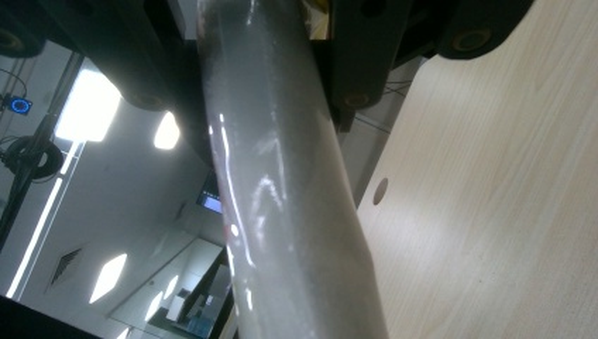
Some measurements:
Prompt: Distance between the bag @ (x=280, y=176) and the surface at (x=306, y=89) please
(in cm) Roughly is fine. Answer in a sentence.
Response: Taking depth into account, the bag @ (x=280, y=176) and the surface at (x=306, y=89) are 2cm apart.

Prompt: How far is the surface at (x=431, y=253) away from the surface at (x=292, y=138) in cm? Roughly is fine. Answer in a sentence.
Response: The distance from the surface at (x=431, y=253) to the surface at (x=292, y=138) is 30cm.

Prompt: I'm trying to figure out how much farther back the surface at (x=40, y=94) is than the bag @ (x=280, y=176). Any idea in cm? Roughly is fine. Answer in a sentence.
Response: In this image, the surface at (x=40, y=94) is behind the bag @ (x=280, y=176) by roughly 264cm.

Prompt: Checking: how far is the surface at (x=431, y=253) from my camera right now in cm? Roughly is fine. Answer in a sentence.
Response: The surface at (x=431, y=253) lies at roughly 31cm from the camera.

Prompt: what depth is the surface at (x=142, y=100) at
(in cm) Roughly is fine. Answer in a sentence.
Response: The distance between the lens and the surface at (x=142, y=100) is 7cm.

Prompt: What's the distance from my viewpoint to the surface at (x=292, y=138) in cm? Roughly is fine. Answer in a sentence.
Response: Along the camera's viewing axis, the surface at (x=292, y=138) is 7cm out.

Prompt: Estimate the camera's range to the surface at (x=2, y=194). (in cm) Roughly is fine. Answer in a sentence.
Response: Along the camera's viewing axis, the surface at (x=2, y=194) is 270cm out.

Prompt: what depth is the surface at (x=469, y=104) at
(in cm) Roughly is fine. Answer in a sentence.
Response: Seen from the camera, the surface at (x=469, y=104) lies at a depth of 36cm.

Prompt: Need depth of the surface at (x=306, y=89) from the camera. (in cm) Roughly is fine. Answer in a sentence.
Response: The camera is separated from the surface at (x=306, y=89) by 7cm.

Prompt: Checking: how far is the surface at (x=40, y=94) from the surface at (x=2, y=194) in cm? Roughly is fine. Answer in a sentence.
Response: From the surface at (x=40, y=94) to the surface at (x=2, y=194) it is 95cm.

